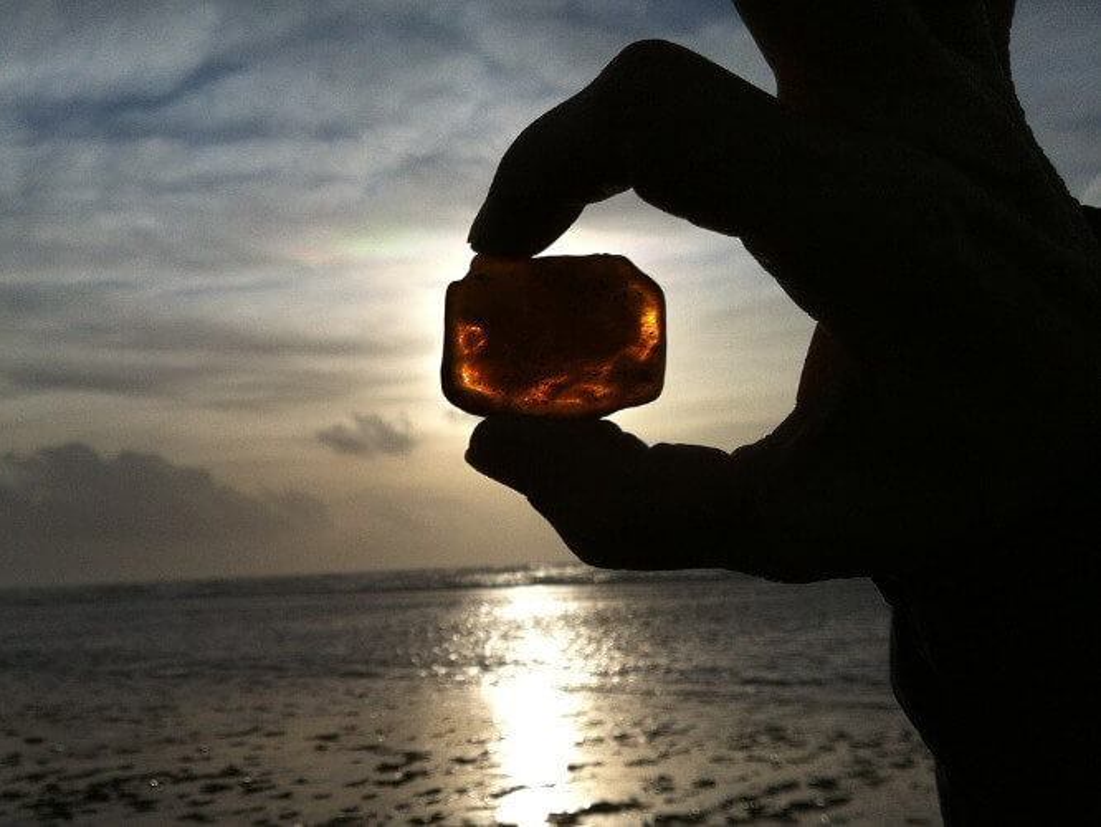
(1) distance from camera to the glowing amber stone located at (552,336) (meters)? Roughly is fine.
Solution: 0.29 m.
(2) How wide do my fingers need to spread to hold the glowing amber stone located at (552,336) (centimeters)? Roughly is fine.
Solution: 4 cm.
